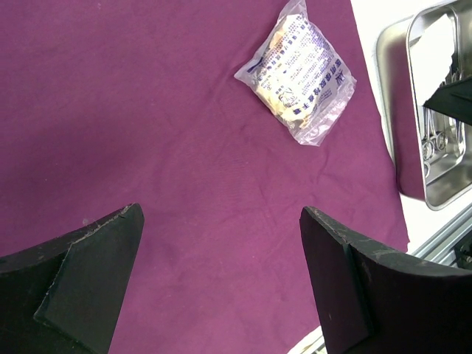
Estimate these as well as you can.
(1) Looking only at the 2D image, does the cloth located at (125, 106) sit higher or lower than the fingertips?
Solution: higher
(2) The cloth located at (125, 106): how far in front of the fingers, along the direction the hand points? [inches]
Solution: 4.5 inches
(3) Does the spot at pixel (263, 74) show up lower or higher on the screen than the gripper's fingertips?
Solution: higher
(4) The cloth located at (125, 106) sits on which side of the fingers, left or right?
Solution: left
